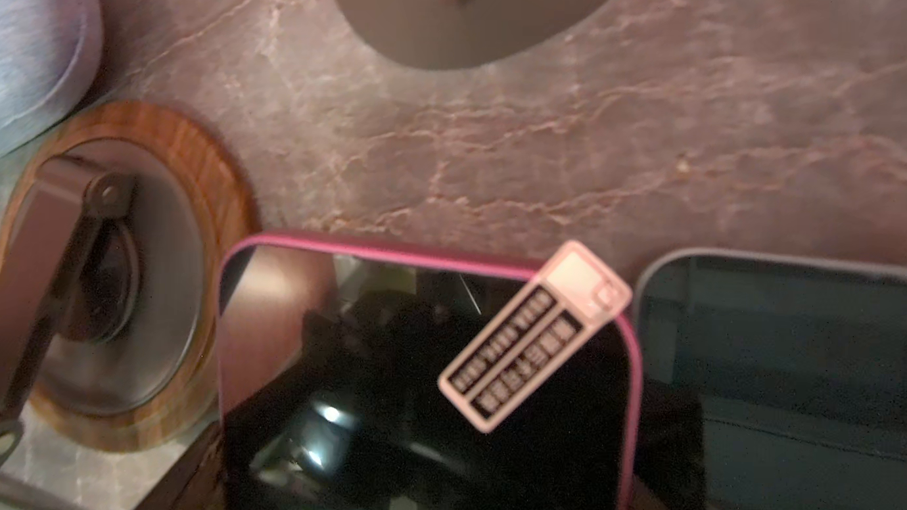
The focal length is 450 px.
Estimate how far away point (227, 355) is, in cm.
8.3
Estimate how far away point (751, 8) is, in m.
0.092
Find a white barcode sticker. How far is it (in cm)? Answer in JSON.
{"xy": [574, 296], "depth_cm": 6.4}
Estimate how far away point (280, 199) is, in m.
0.121
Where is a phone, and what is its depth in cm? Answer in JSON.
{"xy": [376, 498], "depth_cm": 7.7}
